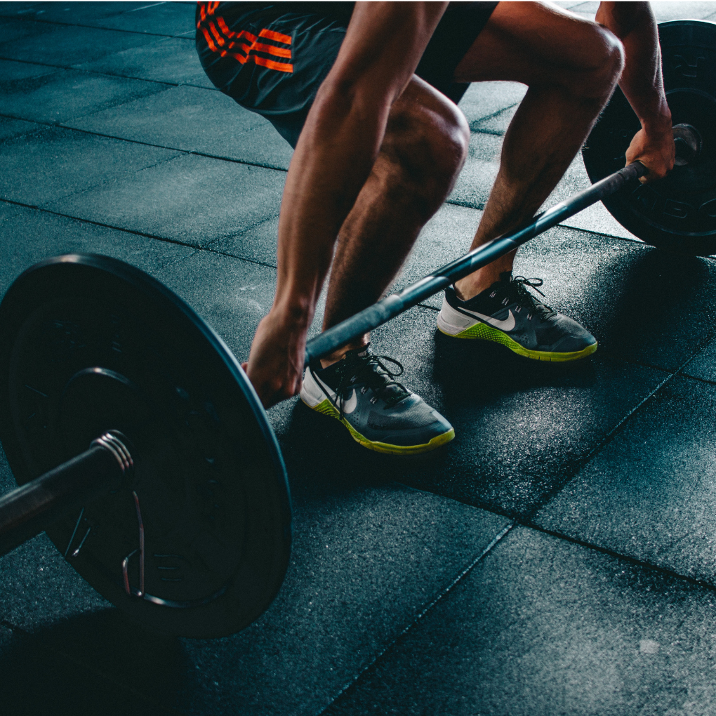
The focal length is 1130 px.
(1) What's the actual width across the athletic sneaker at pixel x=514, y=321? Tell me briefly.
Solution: Close to 0.11m.
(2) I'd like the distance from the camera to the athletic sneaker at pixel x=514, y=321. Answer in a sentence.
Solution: The athletic sneaker at pixel x=514, y=321 sits about 1.79m away.
